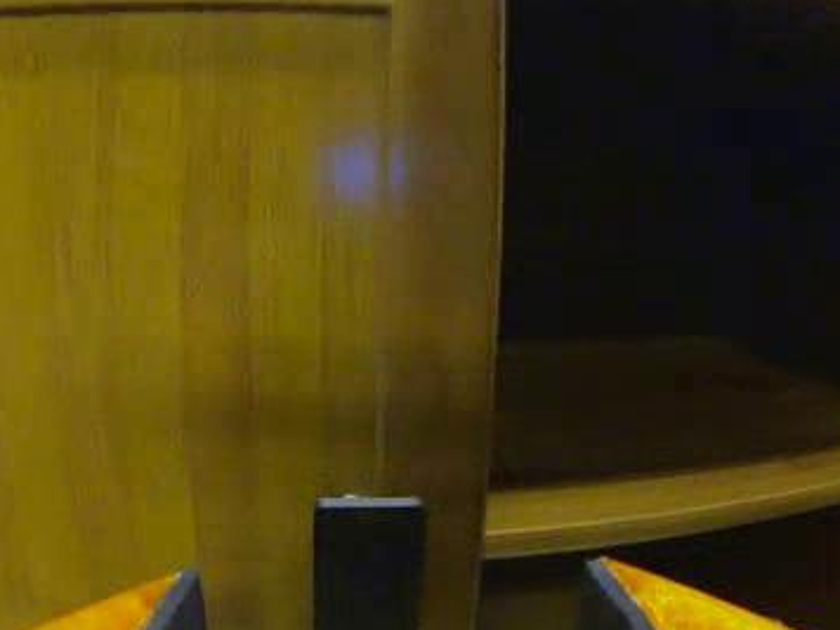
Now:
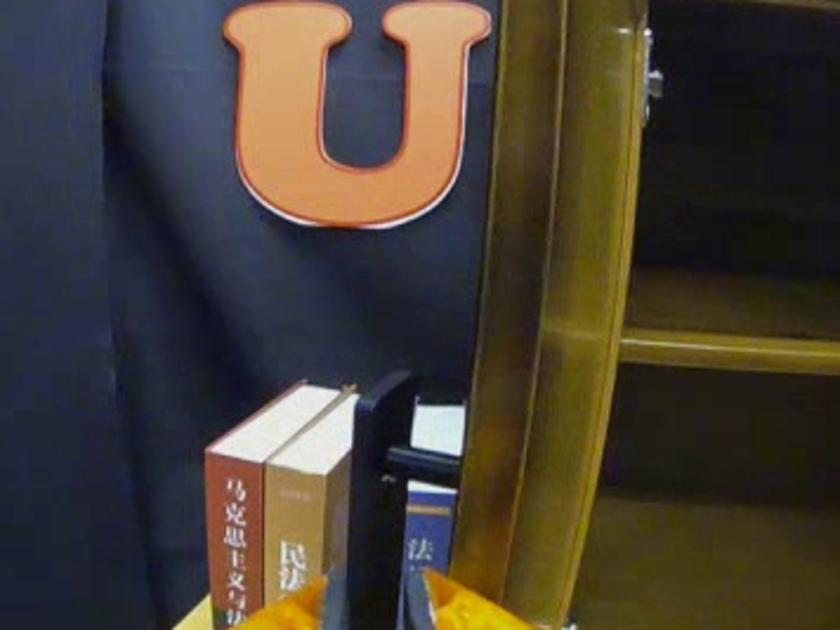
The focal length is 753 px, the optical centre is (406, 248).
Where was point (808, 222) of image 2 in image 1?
hidden
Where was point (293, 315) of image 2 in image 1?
out of view
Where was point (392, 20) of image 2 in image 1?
out of view
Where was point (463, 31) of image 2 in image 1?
out of view
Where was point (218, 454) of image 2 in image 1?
out of view
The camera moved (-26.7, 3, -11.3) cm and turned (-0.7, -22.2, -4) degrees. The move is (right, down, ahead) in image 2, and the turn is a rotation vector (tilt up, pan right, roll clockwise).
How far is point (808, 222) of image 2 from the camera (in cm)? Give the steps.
In image 1: hidden, so can't triangulate
Depth by eye: about 59.4 cm
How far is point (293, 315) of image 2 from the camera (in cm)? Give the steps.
In image 1: out of view, so can't triangulate
Depth by eye: about 84.1 cm
